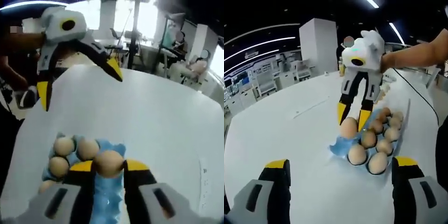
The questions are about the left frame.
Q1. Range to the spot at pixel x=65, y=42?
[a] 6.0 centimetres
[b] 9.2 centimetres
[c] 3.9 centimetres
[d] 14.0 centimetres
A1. [d]

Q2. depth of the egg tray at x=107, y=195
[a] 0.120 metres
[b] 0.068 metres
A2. [a]

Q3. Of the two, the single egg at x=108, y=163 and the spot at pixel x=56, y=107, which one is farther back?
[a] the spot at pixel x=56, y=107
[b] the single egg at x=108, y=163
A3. [a]

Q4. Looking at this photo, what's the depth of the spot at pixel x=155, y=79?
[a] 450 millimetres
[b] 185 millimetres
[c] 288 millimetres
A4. [a]

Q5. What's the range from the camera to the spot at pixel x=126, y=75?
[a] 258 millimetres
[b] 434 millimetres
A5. [b]

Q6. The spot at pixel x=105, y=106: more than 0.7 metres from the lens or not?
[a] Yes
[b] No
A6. [b]

